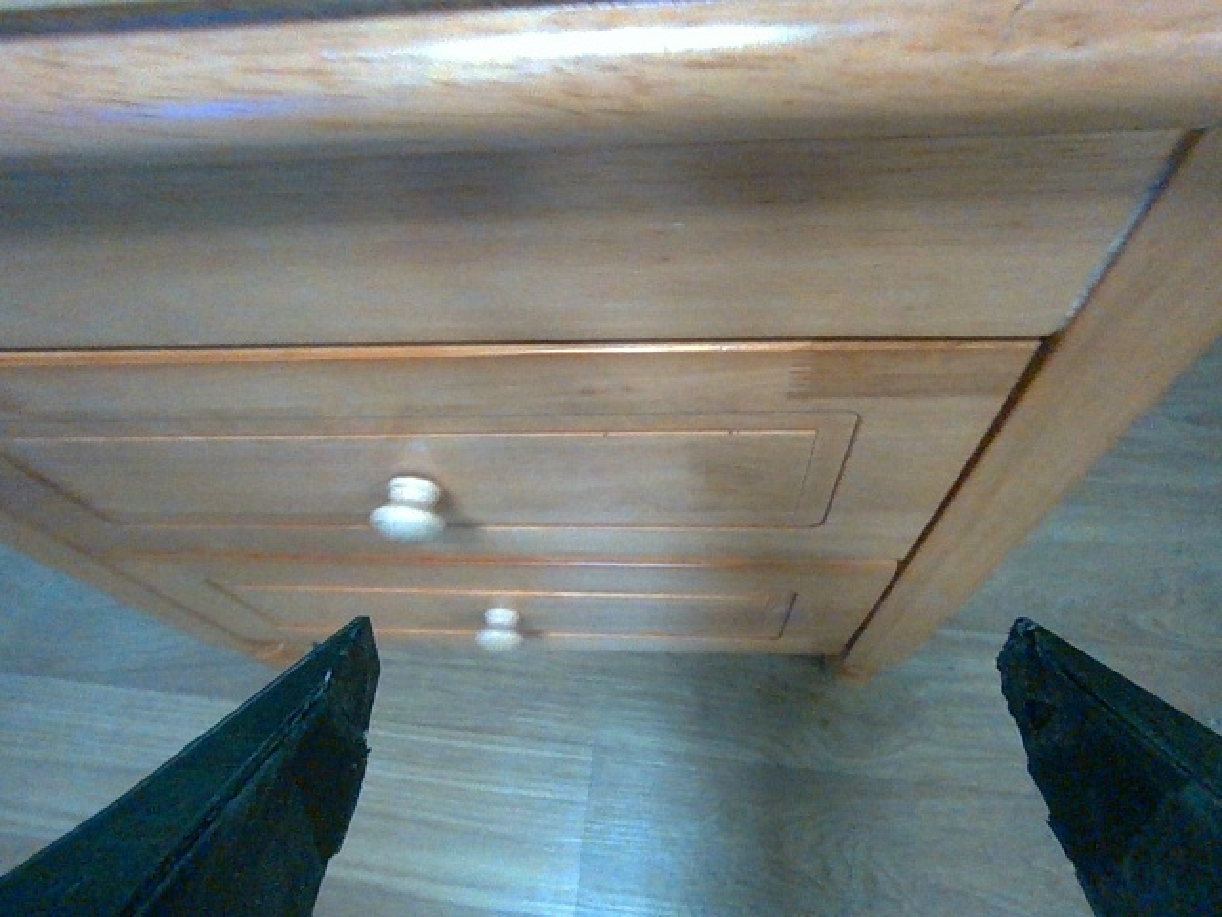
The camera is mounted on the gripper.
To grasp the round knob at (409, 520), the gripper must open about 0.018 m.
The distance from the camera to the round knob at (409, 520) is 0.251 m.
